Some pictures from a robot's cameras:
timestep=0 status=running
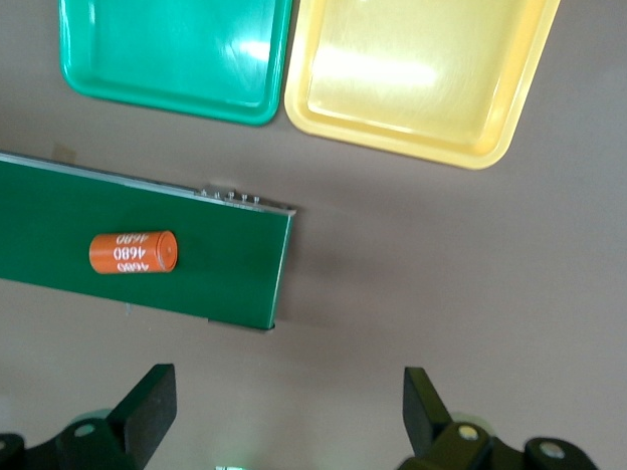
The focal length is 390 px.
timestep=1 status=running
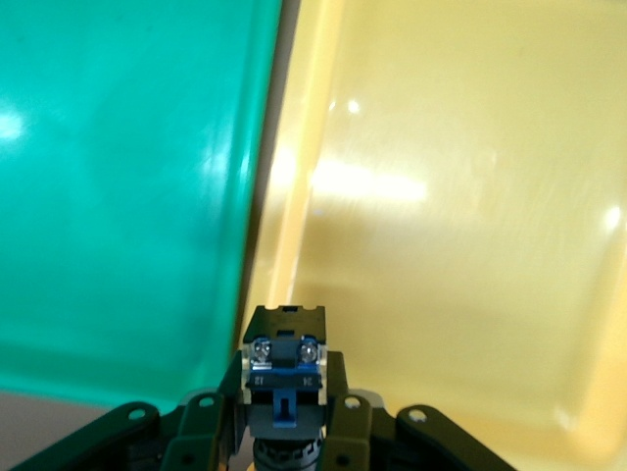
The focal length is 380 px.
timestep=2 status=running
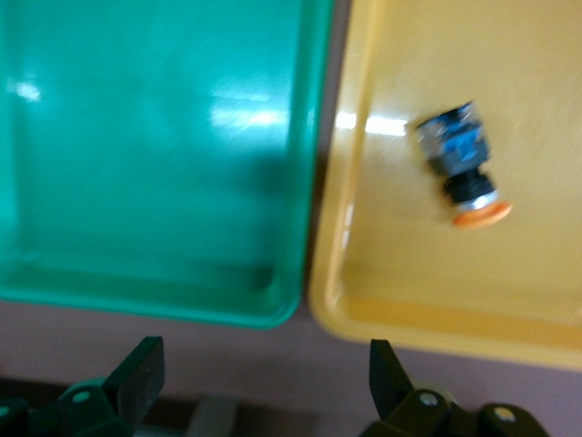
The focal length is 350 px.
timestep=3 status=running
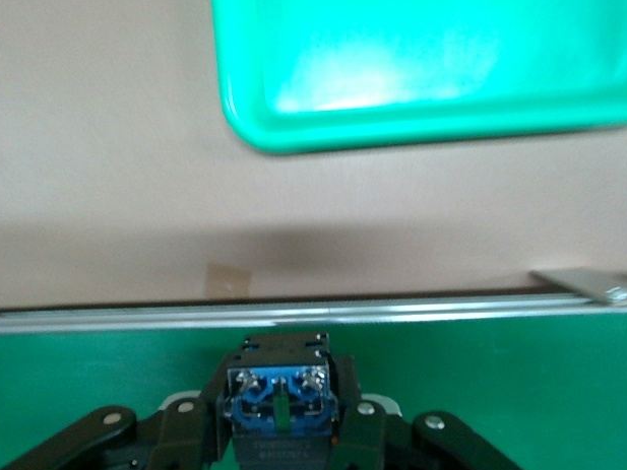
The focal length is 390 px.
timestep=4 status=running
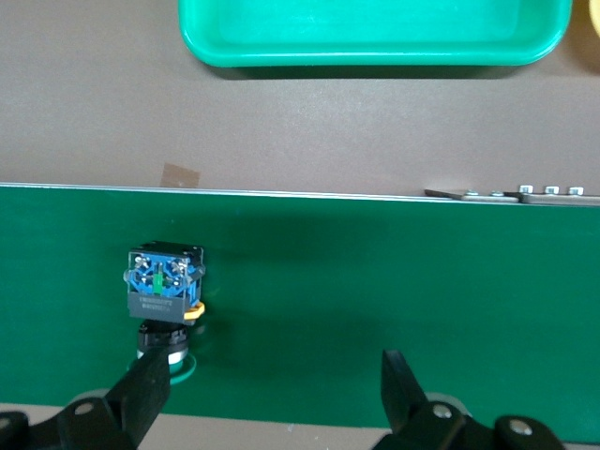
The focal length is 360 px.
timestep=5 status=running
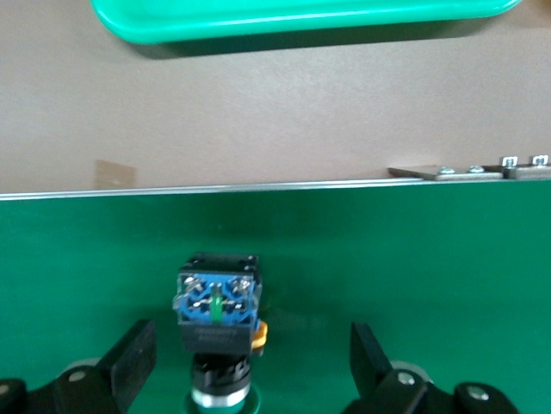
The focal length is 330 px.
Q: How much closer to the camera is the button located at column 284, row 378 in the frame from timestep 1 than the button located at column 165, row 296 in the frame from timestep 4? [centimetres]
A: 7.8 cm
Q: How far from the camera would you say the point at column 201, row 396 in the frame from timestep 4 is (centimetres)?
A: 23.4 cm
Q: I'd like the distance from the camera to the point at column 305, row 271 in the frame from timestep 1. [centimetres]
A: 25.6 cm
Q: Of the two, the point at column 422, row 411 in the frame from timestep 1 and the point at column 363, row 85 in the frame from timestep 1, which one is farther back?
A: the point at column 363, row 85 in the frame from timestep 1
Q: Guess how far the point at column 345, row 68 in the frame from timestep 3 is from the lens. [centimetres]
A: 23.0 cm
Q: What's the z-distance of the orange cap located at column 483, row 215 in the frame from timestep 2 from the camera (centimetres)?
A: 23.5 cm
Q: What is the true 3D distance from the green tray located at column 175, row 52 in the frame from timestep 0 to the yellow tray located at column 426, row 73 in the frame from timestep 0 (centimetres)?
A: 29.6 cm
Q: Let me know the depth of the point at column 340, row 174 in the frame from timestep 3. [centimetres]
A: 23.9 cm
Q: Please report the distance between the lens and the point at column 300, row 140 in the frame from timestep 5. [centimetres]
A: 22.3 cm
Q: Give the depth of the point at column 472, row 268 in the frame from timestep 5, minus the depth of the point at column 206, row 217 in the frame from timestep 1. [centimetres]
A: -8.9 cm
